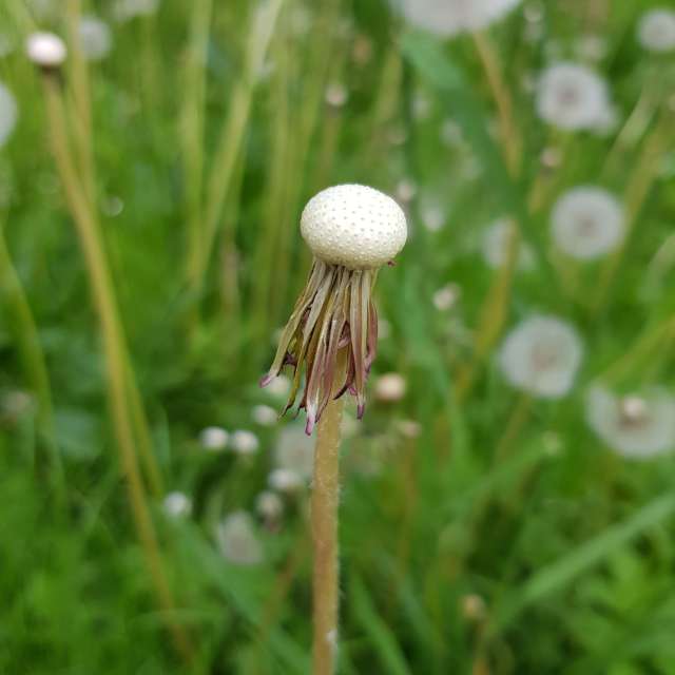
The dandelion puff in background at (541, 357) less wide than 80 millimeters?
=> Yes.
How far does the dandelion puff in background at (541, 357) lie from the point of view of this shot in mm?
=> 673
